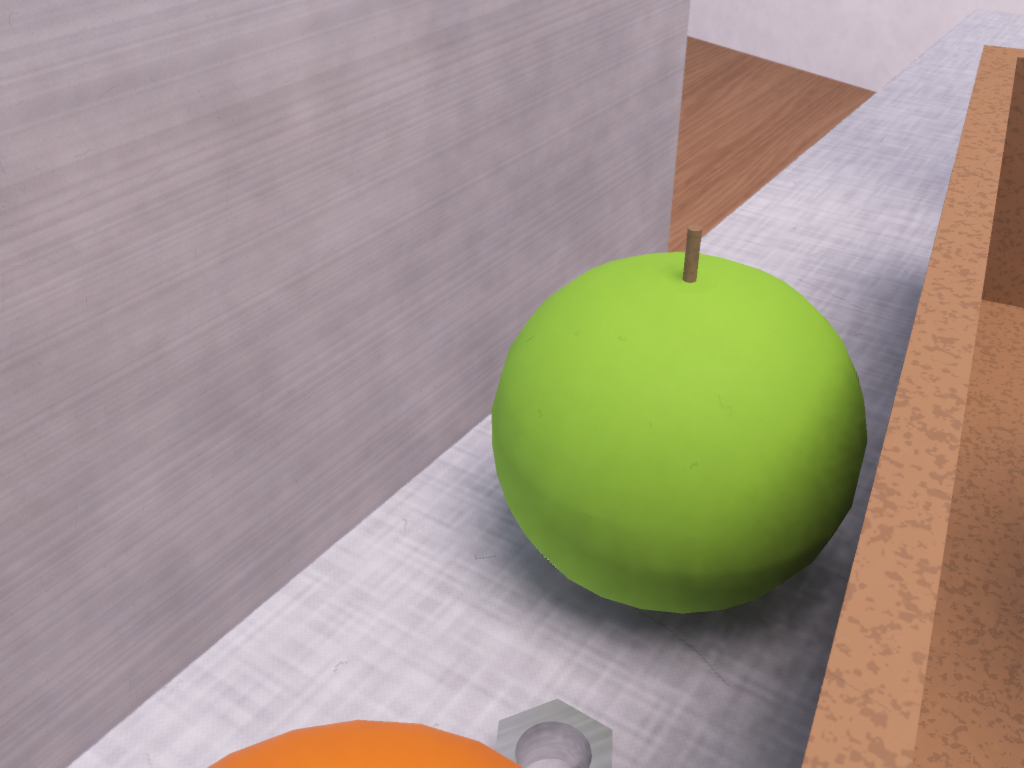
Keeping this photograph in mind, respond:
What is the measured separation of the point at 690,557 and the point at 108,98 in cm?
29.0

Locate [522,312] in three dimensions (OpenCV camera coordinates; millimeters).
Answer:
(7, -47, 663)

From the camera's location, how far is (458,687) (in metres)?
0.189

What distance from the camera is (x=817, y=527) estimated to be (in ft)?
0.579

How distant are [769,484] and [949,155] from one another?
30.2cm

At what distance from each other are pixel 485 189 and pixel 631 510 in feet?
1.425

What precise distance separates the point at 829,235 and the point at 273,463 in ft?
0.947

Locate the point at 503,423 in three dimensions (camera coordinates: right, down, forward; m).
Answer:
(-0.002, 0.007, 0.188)

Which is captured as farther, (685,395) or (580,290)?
(580,290)

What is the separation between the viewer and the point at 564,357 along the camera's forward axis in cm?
17.7

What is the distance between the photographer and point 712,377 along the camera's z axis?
16.6cm

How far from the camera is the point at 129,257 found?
0.389 meters

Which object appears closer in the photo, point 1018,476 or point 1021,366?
point 1018,476

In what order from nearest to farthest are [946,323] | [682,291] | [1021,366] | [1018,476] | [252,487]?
[946,323], [682,291], [1018,476], [1021,366], [252,487]

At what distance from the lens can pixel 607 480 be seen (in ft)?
0.554

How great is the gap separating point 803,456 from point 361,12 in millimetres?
355

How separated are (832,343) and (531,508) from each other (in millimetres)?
62

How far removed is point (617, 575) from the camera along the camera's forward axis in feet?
0.585

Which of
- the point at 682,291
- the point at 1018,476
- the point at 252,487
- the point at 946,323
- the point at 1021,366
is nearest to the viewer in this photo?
the point at 946,323

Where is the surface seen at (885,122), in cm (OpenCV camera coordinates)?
(16.5, -11.6, 44.5)

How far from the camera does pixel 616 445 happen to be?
0.168 m

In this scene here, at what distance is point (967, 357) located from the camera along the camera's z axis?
0.474 feet
